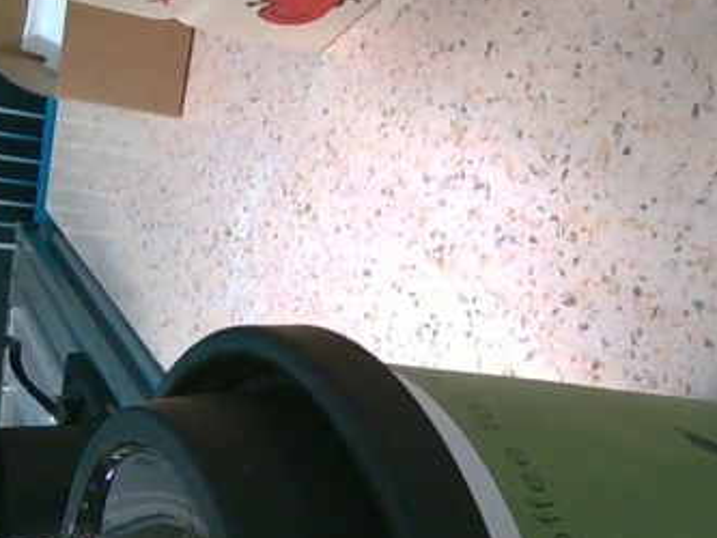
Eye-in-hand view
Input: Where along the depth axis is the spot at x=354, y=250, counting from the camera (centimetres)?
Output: 28.8 cm
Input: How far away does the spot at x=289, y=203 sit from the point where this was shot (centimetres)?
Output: 32.8 cm
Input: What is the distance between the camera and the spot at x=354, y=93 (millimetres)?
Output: 294 mm
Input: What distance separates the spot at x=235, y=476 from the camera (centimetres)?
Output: 8.1 cm
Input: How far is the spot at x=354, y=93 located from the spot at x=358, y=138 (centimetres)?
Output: 1.6 cm
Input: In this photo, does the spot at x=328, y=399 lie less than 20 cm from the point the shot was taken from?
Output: yep
